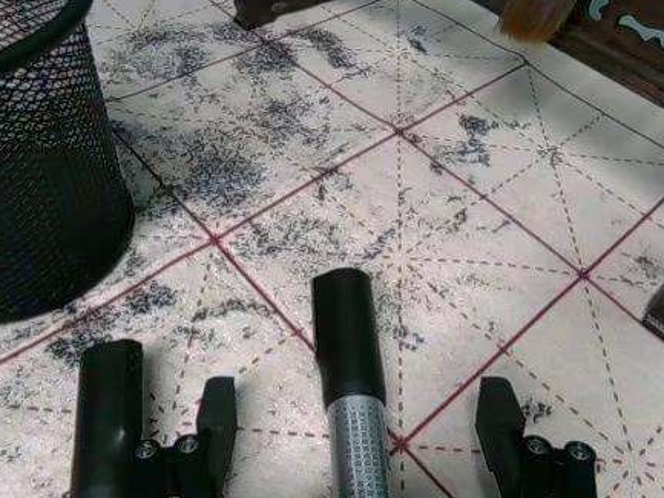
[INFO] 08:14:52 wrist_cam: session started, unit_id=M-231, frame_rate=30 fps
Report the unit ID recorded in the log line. The unit ID is M-231.
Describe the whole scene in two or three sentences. A pale surface marked with solid red lines and dashed lines is littered with small dark bits. A black mesh container stands on the left, and black gripper parts show along the bottom edge near a rod with a black end and a silver, printed section. Something with brown bristles is partly visible at the top right.
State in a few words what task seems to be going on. Cleaning up scattered dark bits
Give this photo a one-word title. Mess
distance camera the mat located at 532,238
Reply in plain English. Estimated at 24.2 cm.
